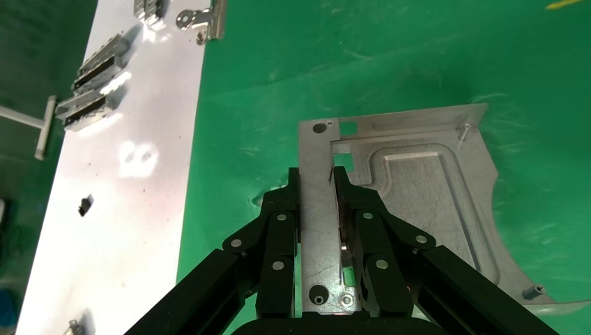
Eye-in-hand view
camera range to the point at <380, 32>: 25 centimeters
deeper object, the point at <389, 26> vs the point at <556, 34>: The point at <389, 26>
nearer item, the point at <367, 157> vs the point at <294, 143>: The point at <367, 157>
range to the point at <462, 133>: 19 centimeters
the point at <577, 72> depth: 19 centimeters
